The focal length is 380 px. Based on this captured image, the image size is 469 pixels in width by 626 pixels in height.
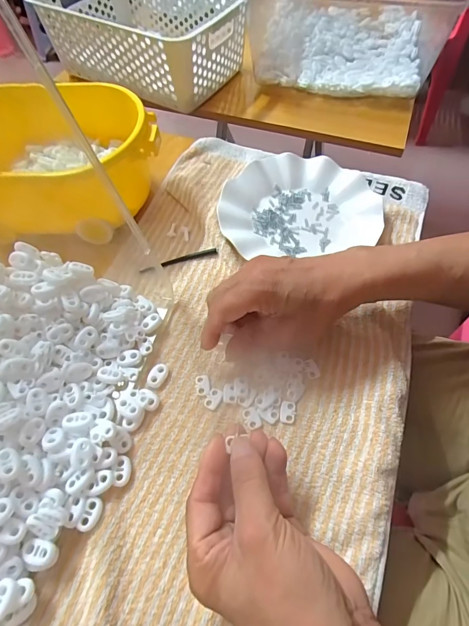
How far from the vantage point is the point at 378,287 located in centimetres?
30.2

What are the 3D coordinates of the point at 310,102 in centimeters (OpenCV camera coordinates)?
(12.0, -33.4, 57.5)

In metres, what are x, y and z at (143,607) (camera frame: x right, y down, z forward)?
(-0.061, 0.198, 0.267)

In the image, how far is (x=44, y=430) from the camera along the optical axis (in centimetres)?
29.9

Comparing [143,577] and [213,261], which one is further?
[213,261]

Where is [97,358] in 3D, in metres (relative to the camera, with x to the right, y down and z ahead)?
(-0.123, 0.040, 0.346)

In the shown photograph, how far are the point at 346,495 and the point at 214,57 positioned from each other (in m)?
0.582

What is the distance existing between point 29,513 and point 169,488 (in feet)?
0.317

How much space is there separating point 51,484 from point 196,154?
42.1cm

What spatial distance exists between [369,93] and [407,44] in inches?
7.12

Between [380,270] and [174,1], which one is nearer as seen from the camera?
[380,270]

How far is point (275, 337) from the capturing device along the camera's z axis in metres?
0.319

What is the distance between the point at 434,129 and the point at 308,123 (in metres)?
1.031

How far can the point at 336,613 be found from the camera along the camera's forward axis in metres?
0.197

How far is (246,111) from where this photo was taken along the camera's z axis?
0.588 metres

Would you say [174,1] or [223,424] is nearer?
[223,424]

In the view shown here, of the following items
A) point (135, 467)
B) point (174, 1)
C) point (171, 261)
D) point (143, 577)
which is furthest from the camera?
point (174, 1)

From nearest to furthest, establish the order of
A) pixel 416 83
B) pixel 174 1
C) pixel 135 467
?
pixel 135 467 < pixel 416 83 < pixel 174 1

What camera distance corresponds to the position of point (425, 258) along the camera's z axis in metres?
0.303

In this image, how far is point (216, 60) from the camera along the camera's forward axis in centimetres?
54.6

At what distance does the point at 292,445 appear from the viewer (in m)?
0.313

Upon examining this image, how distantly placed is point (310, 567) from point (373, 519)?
0.325 ft

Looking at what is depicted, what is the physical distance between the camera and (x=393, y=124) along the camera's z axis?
1.802ft
